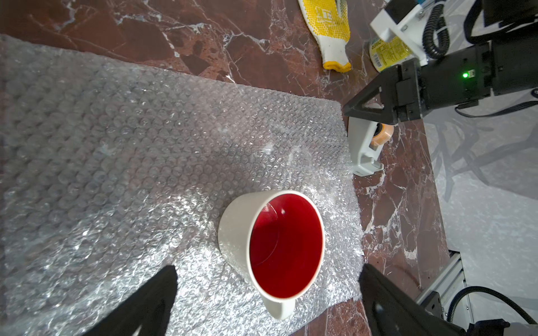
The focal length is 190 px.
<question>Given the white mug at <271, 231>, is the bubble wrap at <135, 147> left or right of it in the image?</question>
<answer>left</answer>
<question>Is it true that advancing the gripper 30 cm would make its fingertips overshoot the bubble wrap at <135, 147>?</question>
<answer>Yep</answer>
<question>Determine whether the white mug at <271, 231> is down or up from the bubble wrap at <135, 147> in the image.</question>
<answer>down</answer>
